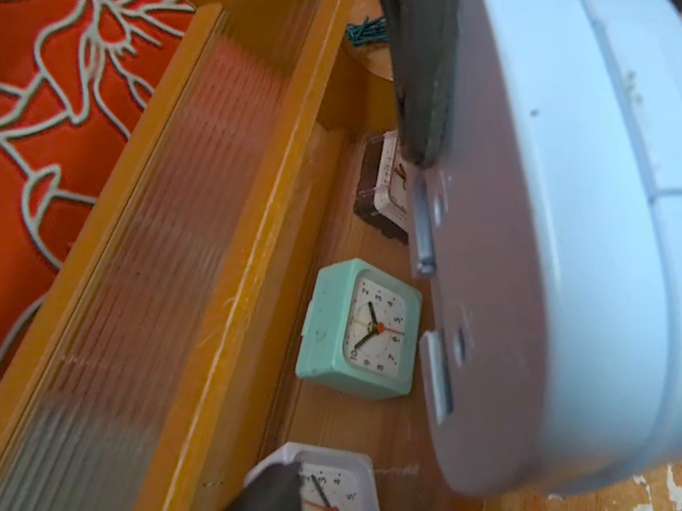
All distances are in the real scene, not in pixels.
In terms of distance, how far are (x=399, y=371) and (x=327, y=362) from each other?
0.160 ft

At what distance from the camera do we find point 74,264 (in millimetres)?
329

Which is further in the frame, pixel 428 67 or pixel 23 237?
pixel 23 237

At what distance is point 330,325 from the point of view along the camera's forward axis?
31.1 centimetres

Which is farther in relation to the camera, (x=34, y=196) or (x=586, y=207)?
(x=34, y=196)

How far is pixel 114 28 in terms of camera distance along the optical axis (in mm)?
652

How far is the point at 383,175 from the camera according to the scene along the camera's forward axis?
0.346 m

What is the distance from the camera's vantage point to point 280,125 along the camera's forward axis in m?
0.275

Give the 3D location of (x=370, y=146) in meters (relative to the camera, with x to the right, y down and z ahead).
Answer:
(0.021, -0.067, 0.364)

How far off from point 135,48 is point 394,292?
47.0 centimetres

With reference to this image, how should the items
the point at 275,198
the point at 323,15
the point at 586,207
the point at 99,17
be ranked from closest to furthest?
1. the point at 586,207
2. the point at 275,198
3. the point at 323,15
4. the point at 99,17

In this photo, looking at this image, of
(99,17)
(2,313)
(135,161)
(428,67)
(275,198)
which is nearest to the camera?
(428,67)

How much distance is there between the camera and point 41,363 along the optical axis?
306 millimetres

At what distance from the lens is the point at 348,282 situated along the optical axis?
0.316 m

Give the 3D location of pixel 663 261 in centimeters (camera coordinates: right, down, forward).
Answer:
(4.2, 0.1, 6.4)

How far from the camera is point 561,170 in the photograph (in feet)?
0.220

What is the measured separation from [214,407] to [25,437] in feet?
0.379

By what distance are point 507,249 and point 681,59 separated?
1.54 inches

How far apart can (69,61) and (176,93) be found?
0.312 metres

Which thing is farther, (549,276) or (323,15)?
(323,15)

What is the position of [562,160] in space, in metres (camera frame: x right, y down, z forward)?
(0.029, -0.012, 0.068)

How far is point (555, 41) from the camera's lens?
0.239 feet
